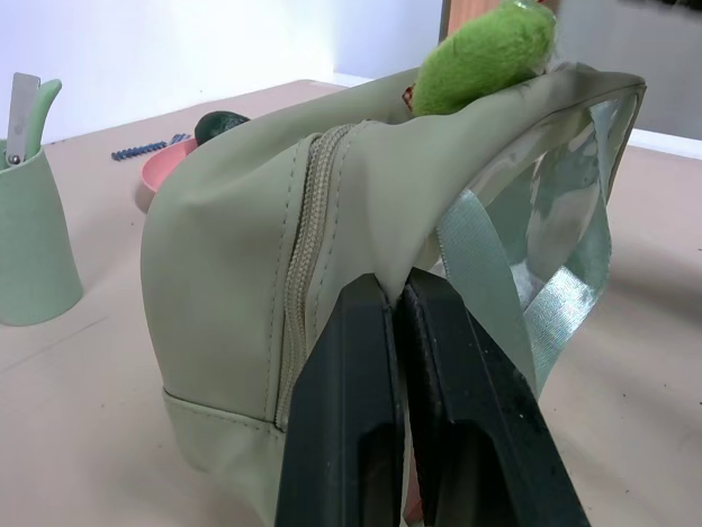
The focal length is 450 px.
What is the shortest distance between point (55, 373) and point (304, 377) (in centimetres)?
25.3

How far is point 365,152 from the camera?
0.112 m

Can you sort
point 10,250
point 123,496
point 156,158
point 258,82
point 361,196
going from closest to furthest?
point 361,196
point 123,496
point 10,250
point 156,158
point 258,82

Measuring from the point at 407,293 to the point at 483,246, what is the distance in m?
0.040

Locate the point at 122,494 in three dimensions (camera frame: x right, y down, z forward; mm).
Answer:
(-100, 102, 194)

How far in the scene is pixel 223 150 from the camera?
0.134m

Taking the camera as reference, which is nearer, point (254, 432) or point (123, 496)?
point (254, 432)

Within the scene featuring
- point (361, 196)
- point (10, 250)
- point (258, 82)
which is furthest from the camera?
point (258, 82)

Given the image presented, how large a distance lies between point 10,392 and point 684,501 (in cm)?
33.8

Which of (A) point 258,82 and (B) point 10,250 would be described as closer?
(B) point 10,250

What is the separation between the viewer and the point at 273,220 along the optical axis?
11.6 cm

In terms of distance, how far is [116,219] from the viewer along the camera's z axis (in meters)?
0.405

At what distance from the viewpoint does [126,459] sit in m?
0.207

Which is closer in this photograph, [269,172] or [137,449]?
[269,172]

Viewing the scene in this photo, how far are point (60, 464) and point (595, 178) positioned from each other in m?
0.276

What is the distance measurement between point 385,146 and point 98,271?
30.7 cm

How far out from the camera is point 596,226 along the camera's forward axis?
190mm

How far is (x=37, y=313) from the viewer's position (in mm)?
286

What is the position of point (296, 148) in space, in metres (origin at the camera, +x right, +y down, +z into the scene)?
(-0.015, -0.032, 0.122)

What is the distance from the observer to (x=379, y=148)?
112mm

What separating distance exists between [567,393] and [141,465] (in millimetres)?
220

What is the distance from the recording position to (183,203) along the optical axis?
0.407ft

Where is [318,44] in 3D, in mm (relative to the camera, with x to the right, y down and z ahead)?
(-64, -437, 881)
